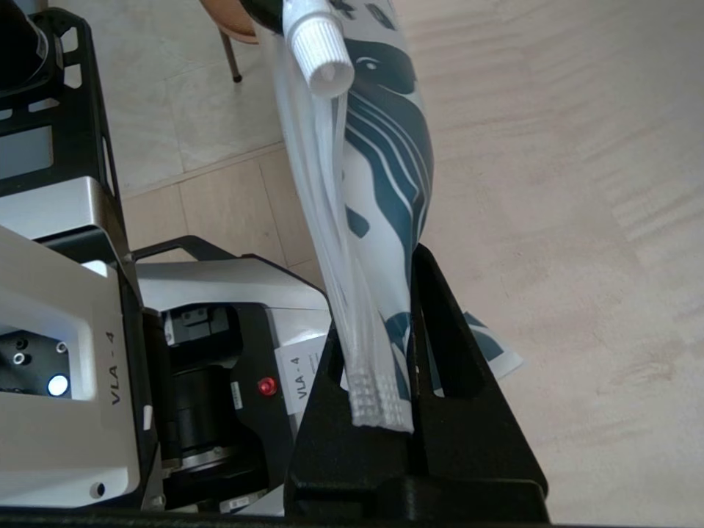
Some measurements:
Q1. Which object has the greater depth, the surface at (459, 133) or the surface at (213, 252)? Answer in a sentence.
A1. My answer is the surface at (213, 252).

Q2. Is the surface at (457, 181) less than 5.1 inches away from where the picture was taken?
A2. no

Q3. Report the depth value at the surface at (680, 476). Report lengths in inches. Tell me briefly.
A3. 7.3 inches from the camera.

Q4. How far does the surface at (126, 64) lie from the point of view of this shot (inches)? Answer in a sentence.
A4. It's roughly 51.5 inches from the lens.

Q5. How much distance separates the camera from the surface at (216, 72) (inches)? Answer in a sentence.
A5. The depth is 49.6 inches.

Q6. Tell me the distance from the viewpoint to the surface at (271, 468). Report lengths in inches. Answer in a sentence.
A6. The camera is 27.4 inches from the surface at (271, 468).

Q7. Please estimate how far the surface at (216, 72) lies from the surface at (213, 252). Report lengths in inches. Tell me briefly.
A7. approx 26.3 inches

